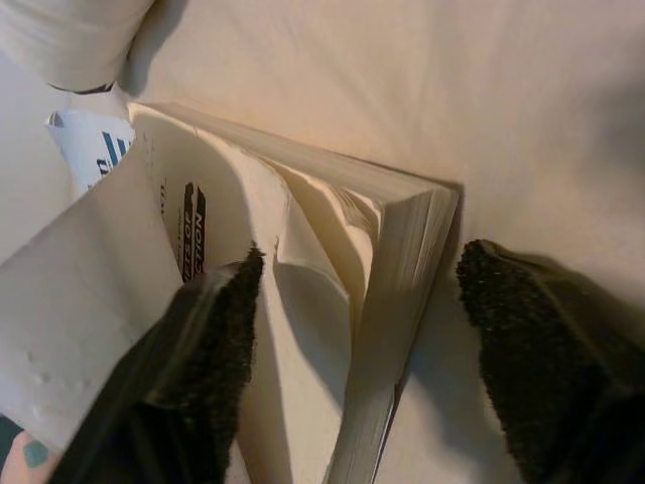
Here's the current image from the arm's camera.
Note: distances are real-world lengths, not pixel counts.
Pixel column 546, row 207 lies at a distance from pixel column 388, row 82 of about 5.3 centimeters.
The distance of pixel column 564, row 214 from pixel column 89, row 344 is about 10.8 centimeters.
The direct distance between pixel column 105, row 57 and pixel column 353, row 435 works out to 27.5 centimeters.
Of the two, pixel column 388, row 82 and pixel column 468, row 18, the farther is pixel column 388, row 82.
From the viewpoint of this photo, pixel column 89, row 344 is 9.4 centimeters away.
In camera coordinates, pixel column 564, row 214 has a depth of 8.4 centimeters.
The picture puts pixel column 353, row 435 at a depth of 11.4 centimeters.
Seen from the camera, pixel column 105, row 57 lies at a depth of 26.7 centimeters.
